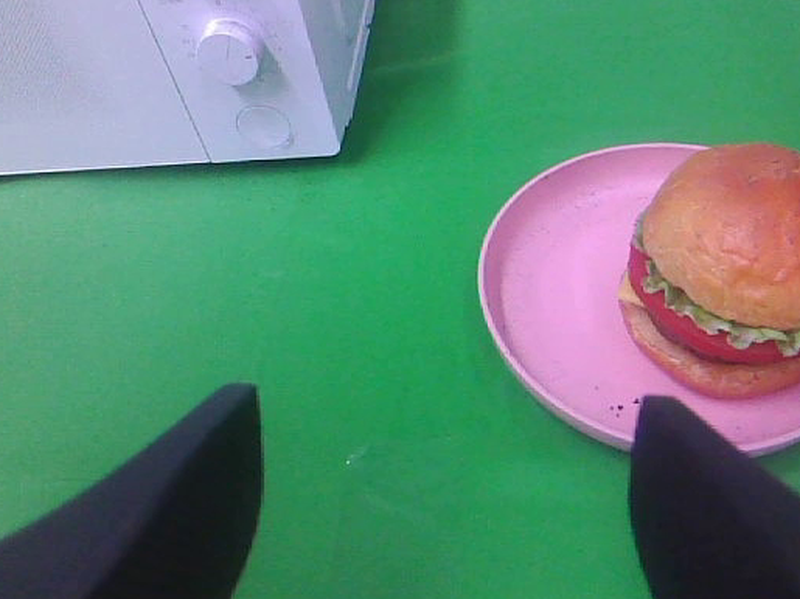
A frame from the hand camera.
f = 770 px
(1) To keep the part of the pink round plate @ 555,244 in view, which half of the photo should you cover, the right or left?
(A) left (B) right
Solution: (A) left
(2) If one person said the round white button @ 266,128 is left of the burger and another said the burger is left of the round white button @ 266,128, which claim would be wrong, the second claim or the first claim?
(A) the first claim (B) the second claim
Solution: (B) the second claim
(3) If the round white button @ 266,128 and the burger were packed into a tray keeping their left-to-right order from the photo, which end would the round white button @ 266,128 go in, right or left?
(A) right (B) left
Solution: (B) left
